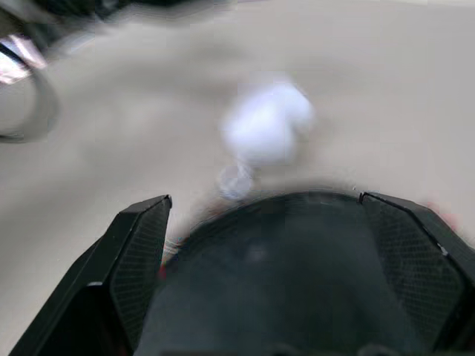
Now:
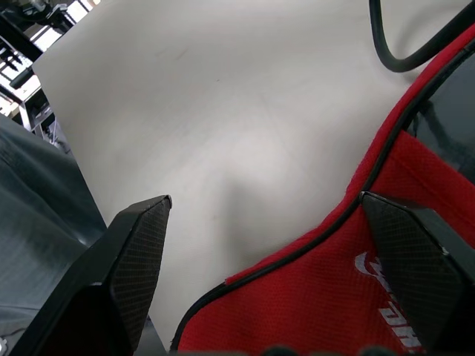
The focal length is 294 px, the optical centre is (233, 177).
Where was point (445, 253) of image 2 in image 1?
on the gripper
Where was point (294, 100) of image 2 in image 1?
hidden
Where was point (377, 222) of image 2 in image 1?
on the gripper
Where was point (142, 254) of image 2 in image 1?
on the gripper
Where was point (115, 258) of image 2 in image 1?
on the gripper
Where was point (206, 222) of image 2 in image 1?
out of view
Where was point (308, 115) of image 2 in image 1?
hidden
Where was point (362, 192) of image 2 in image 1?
on the gripper
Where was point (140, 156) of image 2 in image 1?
out of view
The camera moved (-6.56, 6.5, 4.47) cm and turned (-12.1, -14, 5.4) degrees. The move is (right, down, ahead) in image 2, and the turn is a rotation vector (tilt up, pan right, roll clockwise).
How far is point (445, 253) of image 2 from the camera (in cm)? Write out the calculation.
In image 1: it moves with the camera, so can't triangulate
Depth by eye ≈ 6.3 cm
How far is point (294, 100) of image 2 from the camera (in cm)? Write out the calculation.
In image 1: hidden, so can't triangulate
Depth by eye ≈ 16.9 cm
